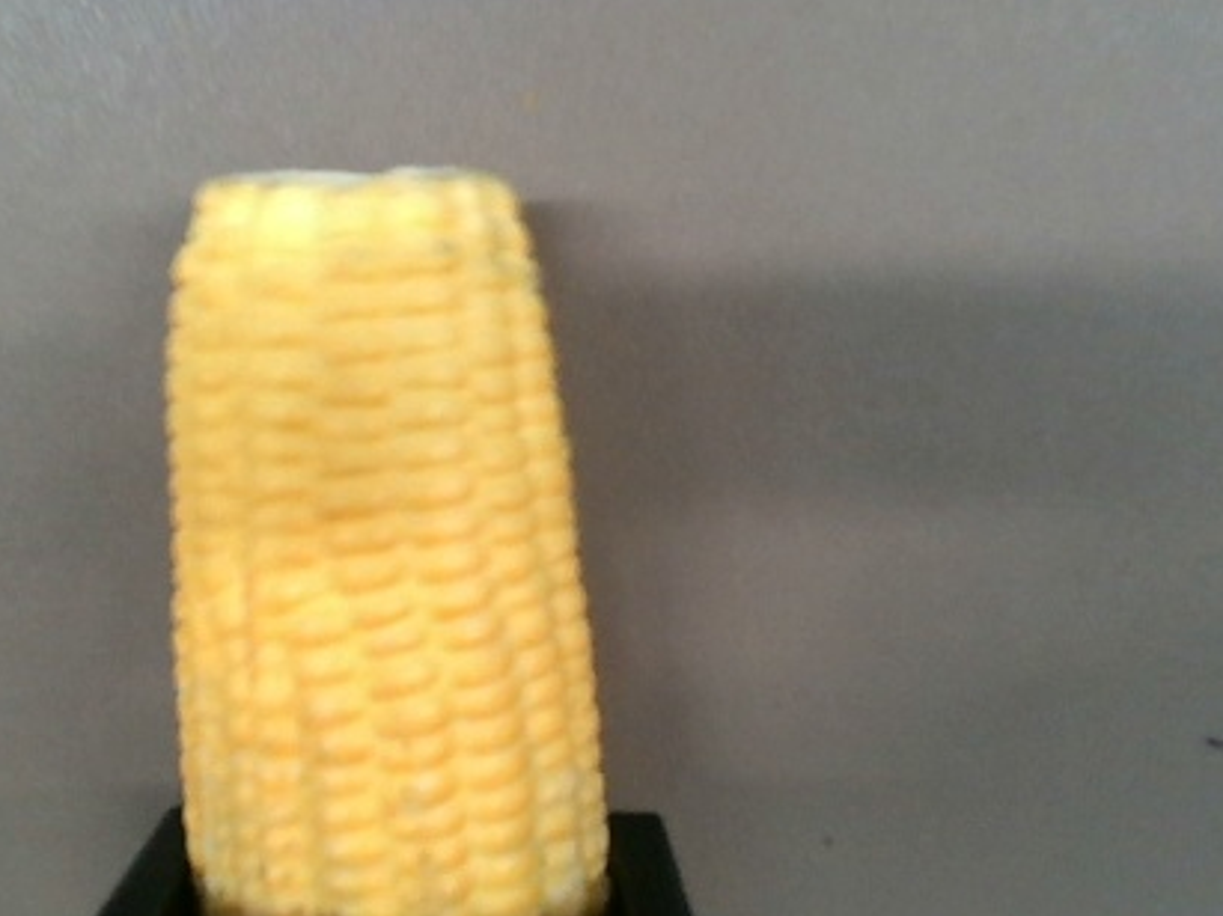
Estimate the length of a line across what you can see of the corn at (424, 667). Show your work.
Actual size ≈ 4.4 cm
Endpoints: (180, 682), (590, 658)
Apparent size = √((590 − 180)² + (682 − 658)²) = 411 px
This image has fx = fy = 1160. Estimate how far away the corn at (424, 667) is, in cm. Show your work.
Depth = focal length × actual size / apparent size = 1160 × 4.4 / 411 = 12.4 cm
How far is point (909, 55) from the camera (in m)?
0.141
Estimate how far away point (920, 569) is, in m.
0.156
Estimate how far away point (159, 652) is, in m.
0.160
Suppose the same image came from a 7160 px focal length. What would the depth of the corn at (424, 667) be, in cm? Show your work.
Depth = focal length × actual size / apparent size = 7160 × 4.4 / 411 = 76.7 cm
